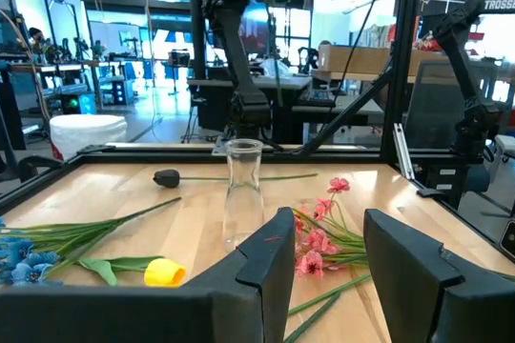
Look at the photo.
- tool tip to the yellow flower: 11 inches
- tool tip to the blue bloom at pixel (36, 258): 14 inches
